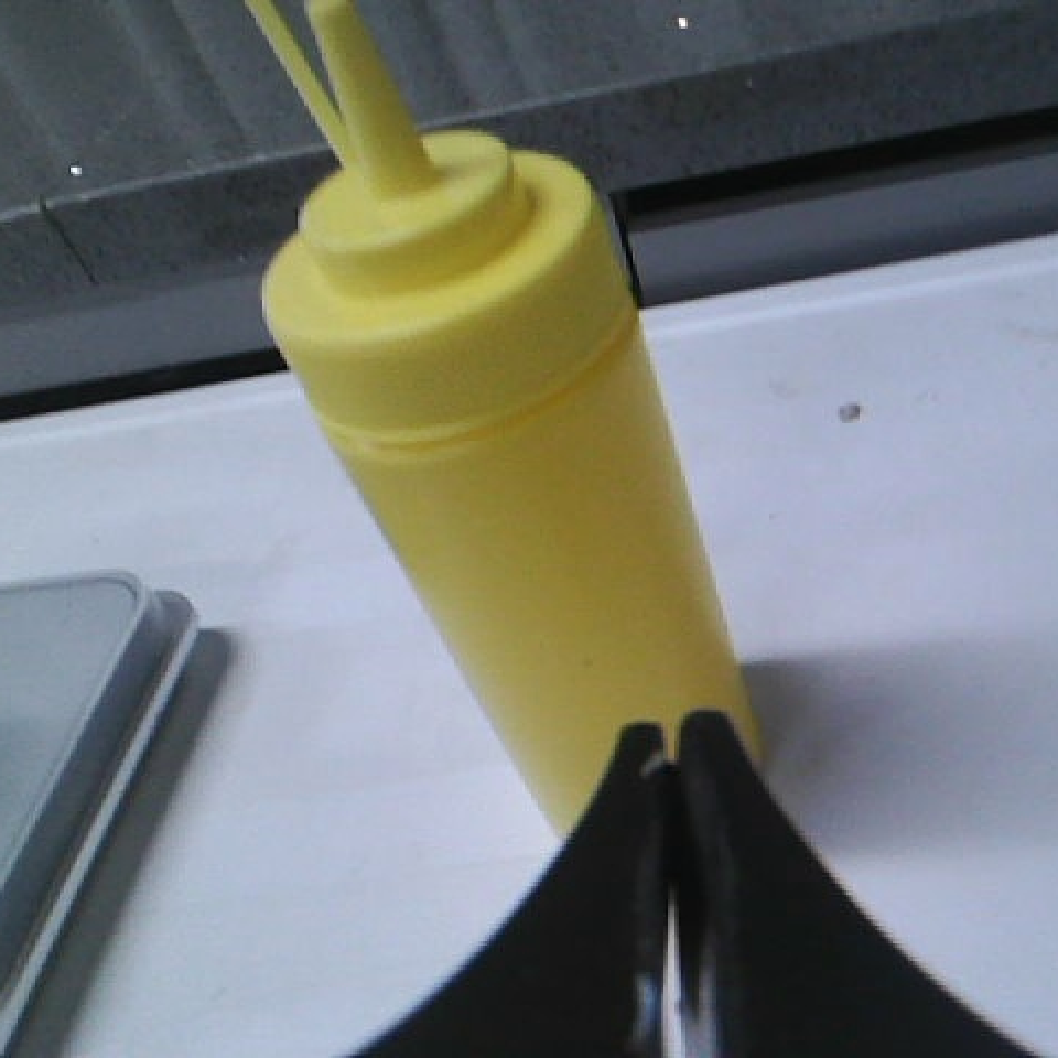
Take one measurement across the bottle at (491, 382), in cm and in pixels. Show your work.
Real span ~ 6.0 cm
Edge pixels: (337, 449), (638, 319)
Span in pixels = sqrt((638 - 337)**2 + (449 - 319)**2) = 328 px
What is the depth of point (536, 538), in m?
0.20
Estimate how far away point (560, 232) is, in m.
0.18
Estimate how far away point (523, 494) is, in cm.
19.8
